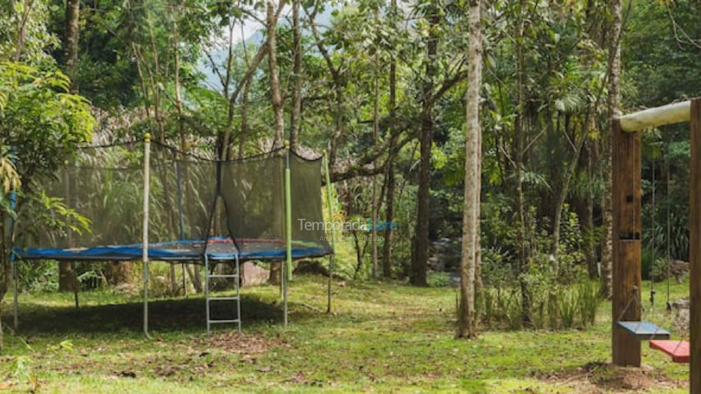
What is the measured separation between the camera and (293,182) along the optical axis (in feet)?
28.9

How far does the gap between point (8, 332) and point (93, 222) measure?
4.74ft

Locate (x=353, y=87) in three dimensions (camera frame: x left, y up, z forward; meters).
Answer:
(-0.05, 1.91, 13.20)

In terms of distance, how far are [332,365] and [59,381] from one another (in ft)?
7.21

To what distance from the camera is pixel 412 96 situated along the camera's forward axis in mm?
12664

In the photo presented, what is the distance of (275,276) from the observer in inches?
478

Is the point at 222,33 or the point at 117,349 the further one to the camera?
the point at 222,33

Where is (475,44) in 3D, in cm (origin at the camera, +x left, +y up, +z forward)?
(-120, 147, 723)

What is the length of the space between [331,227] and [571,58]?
4572 millimetres

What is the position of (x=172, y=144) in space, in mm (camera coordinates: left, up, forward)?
(3099, 922, 13133)

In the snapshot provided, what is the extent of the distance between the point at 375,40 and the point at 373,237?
19.0 feet

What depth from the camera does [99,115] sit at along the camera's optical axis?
47.3ft

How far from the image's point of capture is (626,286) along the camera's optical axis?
18.7ft

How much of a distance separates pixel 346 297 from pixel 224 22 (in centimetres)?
438

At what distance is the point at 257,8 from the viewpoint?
9312mm

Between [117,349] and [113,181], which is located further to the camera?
[113,181]

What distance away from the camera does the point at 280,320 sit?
905 cm

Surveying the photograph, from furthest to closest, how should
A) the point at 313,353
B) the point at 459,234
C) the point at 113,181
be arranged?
the point at 459,234, the point at 113,181, the point at 313,353

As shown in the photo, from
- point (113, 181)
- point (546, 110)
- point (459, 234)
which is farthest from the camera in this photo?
point (459, 234)

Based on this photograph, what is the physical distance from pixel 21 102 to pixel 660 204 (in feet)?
42.4

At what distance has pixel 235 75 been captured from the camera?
65.9ft

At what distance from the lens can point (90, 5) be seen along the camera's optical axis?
14.9 meters

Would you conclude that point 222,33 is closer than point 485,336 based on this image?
No
